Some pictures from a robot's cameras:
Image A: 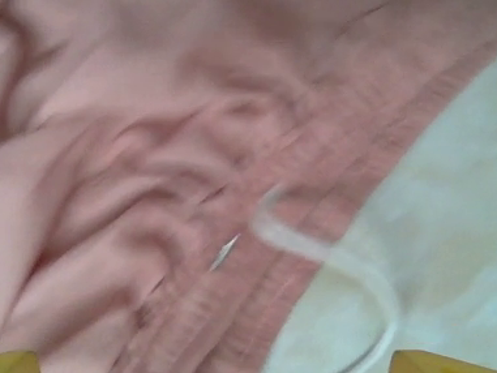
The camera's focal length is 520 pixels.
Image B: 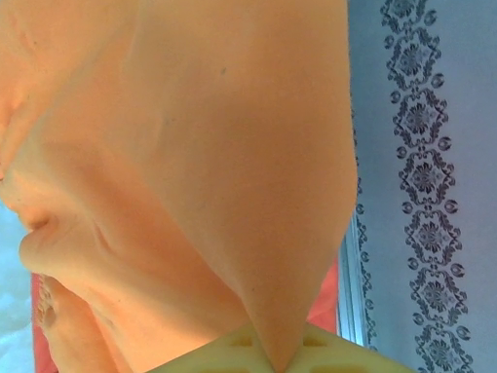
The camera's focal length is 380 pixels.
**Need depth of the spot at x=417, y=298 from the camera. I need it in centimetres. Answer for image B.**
38.6 cm

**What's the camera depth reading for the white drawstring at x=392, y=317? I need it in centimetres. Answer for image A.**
23.2 cm

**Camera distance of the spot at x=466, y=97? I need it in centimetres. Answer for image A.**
22.5 cm

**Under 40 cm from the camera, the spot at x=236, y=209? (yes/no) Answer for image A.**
yes

